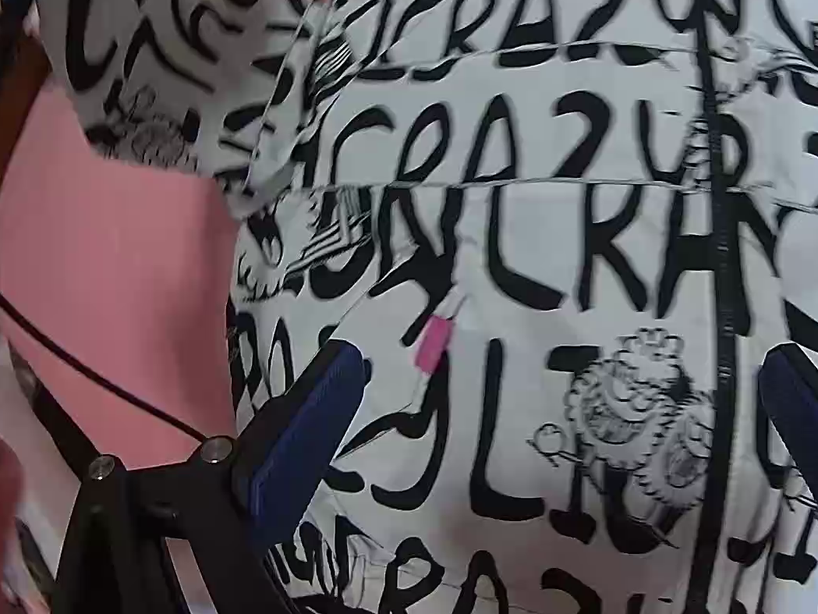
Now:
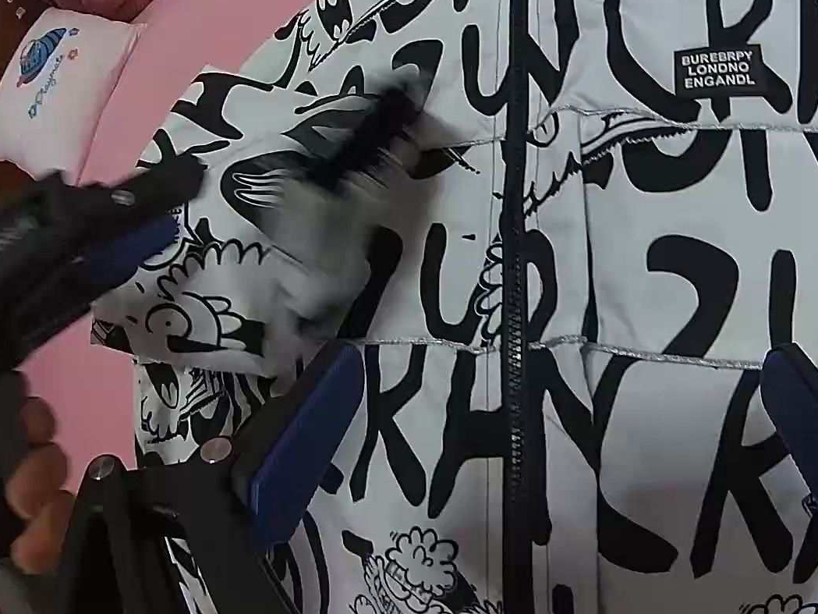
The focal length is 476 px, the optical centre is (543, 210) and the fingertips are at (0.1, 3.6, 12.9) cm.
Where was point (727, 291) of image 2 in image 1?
out of view
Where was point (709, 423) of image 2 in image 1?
out of view
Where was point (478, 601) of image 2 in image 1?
[695, 392]
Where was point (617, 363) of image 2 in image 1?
[784, 211]
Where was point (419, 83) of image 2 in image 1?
out of view
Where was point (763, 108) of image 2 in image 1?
out of view
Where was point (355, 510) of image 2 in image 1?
[582, 320]
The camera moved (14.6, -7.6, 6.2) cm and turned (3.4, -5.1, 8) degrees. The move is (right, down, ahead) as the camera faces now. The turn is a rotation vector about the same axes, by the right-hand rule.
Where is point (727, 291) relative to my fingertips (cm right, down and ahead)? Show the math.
In image 1: out of view, so can't triangulate
Depth by eye ≈ 19.1 cm
Right of the camera ≈ 7.9 cm
Down from the camera ≈ 3.4 cm
Offset = (right, down, depth) − fingertips = (7.9, 3.4, 19.1) − (0.1, 3.6, 12.9) = (7.8, -0.2, 6.2) cm
Would closing now pinch that exact spot? no
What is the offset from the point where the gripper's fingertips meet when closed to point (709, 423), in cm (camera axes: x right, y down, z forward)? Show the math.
In image 1: out of view, so can't triangulate
Depth by eye ≈ 17.3 cm
Right of the camera ≈ 6.8 cm
Down from the camera ≈ 8.7 cm
Offset = (right, down, depth) − fingertips = (6.8, 8.7, 17.3) − (0.1, 3.6, 12.9) = (6.7, 5.1, 4.4) cm
Would closing now pinch that exact spot? no
